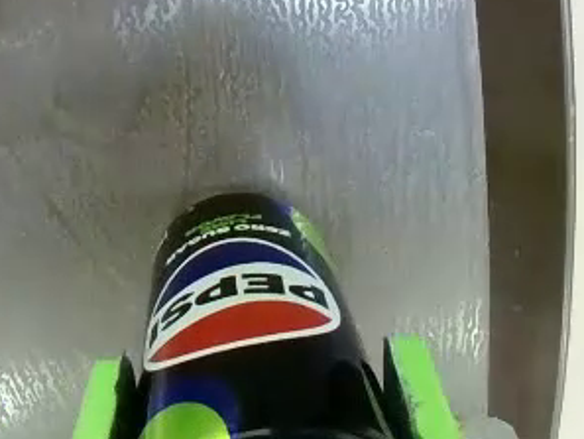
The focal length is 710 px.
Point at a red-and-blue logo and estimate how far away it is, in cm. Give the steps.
Pixel: (244, 292)
Edges: (153, 313), (320, 276)
Span in the image = sqrt((320 - 153)^2 + (313 - 276)^2) = 171 px
Physical span: about 3.7 cm
Depth = focal length * physical span / span in the image = 710 * 3.7 / 171 = 15.4 cm
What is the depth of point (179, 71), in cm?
19.8
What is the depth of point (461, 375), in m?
0.234
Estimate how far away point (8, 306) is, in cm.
22.0
